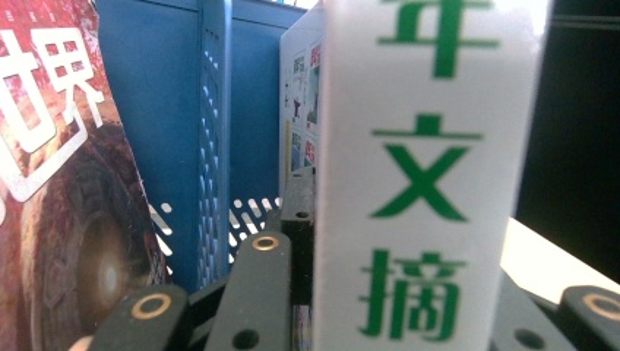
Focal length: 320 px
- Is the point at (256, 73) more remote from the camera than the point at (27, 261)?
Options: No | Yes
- Yes
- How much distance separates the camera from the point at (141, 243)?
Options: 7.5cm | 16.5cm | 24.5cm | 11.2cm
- 16.5cm
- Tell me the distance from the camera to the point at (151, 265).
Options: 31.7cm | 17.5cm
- 17.5cm
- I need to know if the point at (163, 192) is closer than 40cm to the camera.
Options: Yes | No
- Yes
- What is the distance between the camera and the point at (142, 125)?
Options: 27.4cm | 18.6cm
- 18.6cm
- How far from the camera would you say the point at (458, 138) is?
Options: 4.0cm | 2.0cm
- 4.0cm
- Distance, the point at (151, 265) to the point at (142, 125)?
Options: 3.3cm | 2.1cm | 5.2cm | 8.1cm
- 8.1cm
